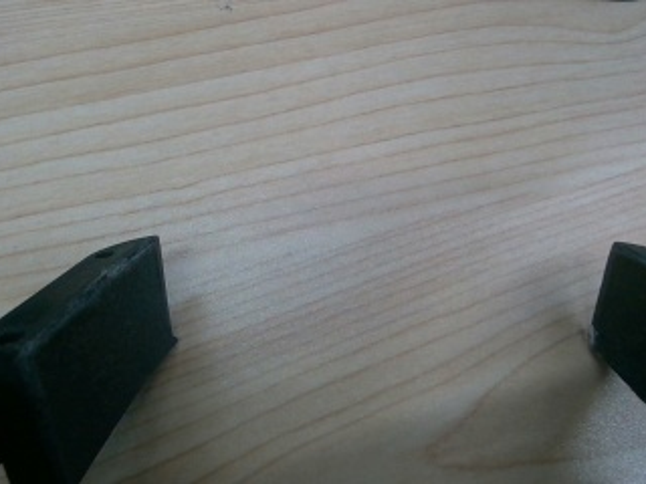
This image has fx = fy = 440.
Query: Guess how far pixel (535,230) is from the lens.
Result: Roughly 10.6 cm
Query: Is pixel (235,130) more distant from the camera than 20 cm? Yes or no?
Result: No
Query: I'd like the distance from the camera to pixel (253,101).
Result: Roughly 12.5 cm
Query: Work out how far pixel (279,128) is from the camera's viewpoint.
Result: Roughly 12.1 cm
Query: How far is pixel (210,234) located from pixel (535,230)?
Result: Roughly 8.0 cm
